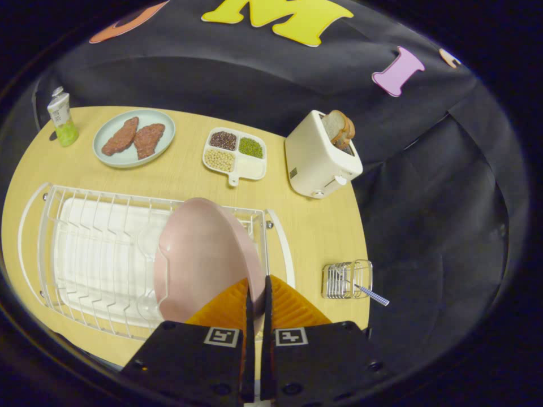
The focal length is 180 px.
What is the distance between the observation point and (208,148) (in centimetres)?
41.8

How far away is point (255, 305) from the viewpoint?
10.2 cm

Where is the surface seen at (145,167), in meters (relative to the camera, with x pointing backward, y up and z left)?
(-0.326, 0.095, 0.279)

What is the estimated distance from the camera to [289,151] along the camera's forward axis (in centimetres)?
48.1

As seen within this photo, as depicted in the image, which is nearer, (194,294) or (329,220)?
(194,294)

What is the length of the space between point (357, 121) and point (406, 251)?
2.446 ft

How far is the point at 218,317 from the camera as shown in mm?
80

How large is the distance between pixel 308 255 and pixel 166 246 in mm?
312

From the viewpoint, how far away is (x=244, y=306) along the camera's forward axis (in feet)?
0.31

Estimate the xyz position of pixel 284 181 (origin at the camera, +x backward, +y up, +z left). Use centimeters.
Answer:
(-48.6, 6.7, -3.6)

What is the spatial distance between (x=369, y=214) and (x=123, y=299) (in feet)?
3.67

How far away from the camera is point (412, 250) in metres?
0.68

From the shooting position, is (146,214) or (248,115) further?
(248,115)

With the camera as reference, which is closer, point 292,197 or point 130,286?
point 130,286

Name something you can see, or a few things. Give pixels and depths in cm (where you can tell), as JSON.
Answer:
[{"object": "white dish rack", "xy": [86, 249]}, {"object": "counter", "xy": [313, 226], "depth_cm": 45.7}, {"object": "little wire basket", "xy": [347, 278]}]

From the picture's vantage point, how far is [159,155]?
346mm

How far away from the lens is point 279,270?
0.36m

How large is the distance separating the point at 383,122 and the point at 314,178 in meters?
0.56
